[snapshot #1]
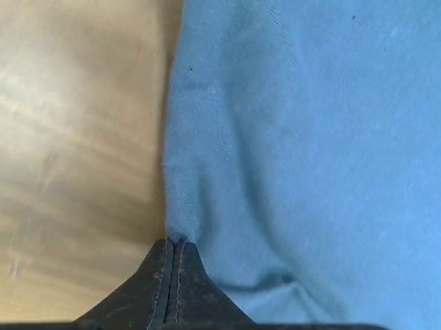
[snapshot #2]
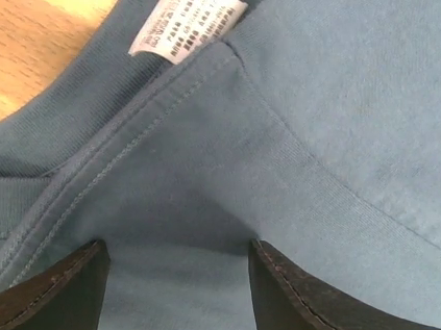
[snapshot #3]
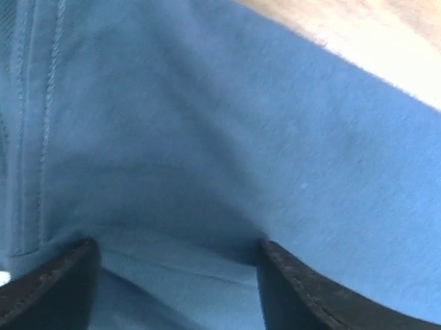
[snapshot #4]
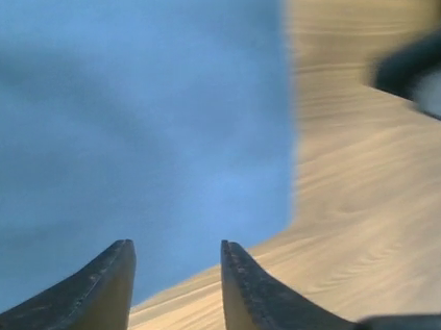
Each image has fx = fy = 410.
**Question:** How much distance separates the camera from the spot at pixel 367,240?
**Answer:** Roughly 431 mm

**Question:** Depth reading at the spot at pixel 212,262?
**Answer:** Roughly 295 mm

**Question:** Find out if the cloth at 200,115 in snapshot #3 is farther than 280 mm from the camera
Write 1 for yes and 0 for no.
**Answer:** 0

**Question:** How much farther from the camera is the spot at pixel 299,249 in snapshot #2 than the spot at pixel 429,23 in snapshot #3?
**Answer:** 24 mm

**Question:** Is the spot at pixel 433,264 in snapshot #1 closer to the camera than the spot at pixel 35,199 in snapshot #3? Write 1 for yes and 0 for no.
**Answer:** 0

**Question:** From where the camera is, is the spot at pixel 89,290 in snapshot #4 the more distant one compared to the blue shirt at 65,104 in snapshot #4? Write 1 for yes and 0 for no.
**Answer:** 0

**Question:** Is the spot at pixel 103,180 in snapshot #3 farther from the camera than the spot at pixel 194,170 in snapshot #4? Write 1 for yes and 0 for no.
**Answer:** 0

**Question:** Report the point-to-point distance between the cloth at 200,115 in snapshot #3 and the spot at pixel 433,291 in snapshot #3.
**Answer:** Roughly 122 mm

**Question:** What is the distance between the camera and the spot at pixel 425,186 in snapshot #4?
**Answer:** Roughly 499 mm

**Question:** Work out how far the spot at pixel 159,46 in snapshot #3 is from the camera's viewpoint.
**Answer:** Roughly 124 mm

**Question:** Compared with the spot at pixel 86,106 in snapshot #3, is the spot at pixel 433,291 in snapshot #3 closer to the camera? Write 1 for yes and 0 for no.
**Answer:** 0

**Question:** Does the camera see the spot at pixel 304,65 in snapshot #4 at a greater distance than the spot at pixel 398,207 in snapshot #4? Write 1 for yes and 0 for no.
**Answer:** 0

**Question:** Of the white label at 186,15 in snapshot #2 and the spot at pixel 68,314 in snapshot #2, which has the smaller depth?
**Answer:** The spot at pixel 68,314 in snapshot #2

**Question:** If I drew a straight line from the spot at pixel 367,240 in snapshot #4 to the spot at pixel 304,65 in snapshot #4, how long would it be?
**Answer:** Roughly 205 mm

